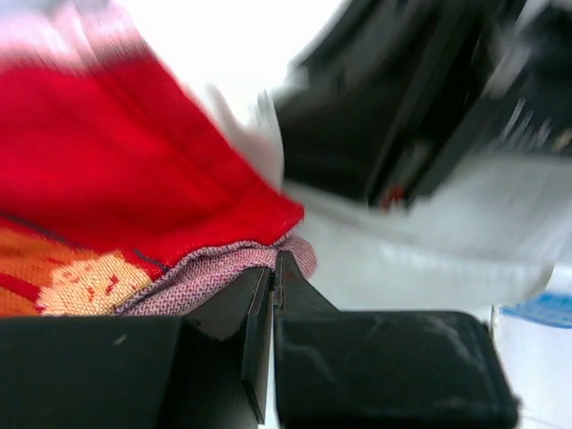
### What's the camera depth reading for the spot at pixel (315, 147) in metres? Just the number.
0.142

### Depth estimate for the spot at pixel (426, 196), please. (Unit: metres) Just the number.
0.140

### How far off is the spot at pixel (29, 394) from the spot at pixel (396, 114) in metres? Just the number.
0.115

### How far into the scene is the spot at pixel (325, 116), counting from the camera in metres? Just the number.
0.129

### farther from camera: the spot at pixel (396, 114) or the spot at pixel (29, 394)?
spot at pixel (396, 114)

